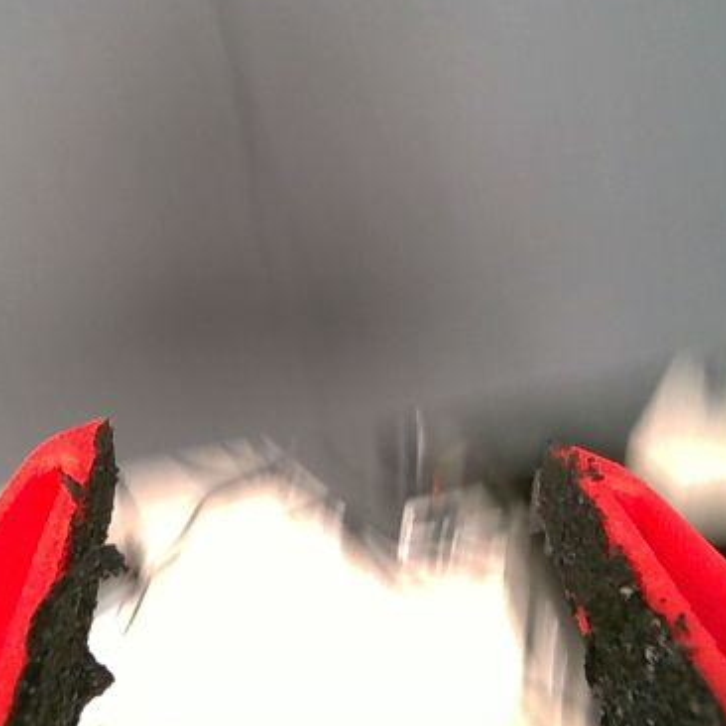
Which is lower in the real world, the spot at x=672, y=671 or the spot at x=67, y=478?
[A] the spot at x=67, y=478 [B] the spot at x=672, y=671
A
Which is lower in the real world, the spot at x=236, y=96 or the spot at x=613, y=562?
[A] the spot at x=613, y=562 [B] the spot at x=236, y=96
B
